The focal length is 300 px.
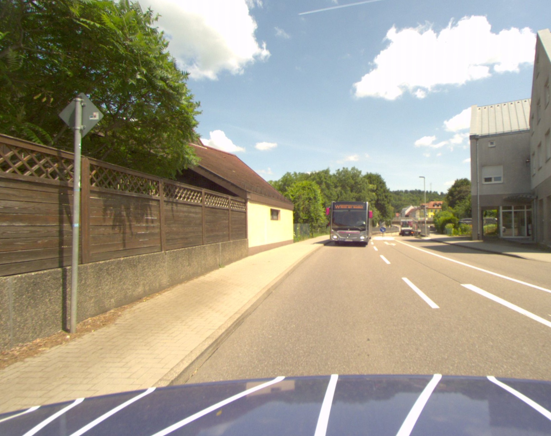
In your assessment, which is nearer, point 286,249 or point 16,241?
point 16,241

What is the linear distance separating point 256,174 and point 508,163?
19332mm

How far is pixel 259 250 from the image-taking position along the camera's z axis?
1393 centimetres

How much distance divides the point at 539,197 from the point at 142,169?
2053 centimetres

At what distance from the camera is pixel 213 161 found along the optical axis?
62.2 ft

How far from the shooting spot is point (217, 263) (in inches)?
378

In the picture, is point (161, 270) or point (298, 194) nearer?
point (161, 270)

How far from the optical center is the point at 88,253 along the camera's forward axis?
511cm

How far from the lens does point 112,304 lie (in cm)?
539

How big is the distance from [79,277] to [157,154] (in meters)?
4.41

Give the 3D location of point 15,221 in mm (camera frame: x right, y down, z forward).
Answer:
(-2845, 44, 4106)

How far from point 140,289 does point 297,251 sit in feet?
34.6

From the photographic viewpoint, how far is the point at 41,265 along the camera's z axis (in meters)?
4.37

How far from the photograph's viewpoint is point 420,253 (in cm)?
1552

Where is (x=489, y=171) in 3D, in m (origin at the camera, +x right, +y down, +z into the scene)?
(17.09, -3.70, 21.53)

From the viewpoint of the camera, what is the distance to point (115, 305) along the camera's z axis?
214 inches

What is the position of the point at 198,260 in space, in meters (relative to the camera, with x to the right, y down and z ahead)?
(-1.86, 1.10, 8.35)

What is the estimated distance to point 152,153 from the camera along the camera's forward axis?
848cm

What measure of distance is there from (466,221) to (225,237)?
133 feet

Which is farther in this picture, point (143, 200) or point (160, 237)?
point (160, 237)

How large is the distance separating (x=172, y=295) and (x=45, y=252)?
9.20ft

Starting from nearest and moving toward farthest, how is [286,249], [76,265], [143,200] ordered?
1. [76,265]
2. [143,200]
3. [286,249]

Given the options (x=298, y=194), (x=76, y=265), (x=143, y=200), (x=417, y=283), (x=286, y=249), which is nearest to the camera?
(x=76, y=265)
